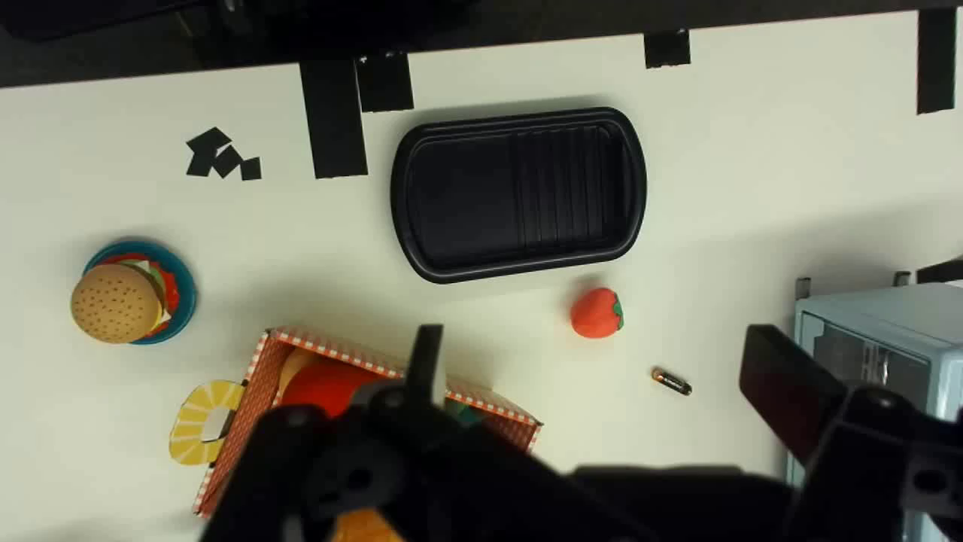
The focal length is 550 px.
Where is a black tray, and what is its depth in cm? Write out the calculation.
Position in the image: (520, 187)
Endpoints: (392, 207), (644, 183)
Size in the image = sqrt((644 - 392)^2 + (207 - 183)^2) = 253 px
Physical size: about 25.3 cm
Distance = focal length * physical size / size in the image = 550 * 25.3 / 253 = 55.0 cm
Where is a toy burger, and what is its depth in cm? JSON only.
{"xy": [135, 296], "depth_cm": 48.4}
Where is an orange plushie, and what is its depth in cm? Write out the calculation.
Position in the image: (596, 309)
Endpoints: (571, 322), (620, 306)
Size in the image = sqrt((620 - 571)^2 + (322 - 306)^2) = 52 px
Physical size: about 5.3 cm
Distance = focal length * physical size / size in the image = 550 * 5.3 / 52 = 56.1 cm
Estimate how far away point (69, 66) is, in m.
1.103
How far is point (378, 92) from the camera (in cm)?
52.7
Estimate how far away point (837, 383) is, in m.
0.128
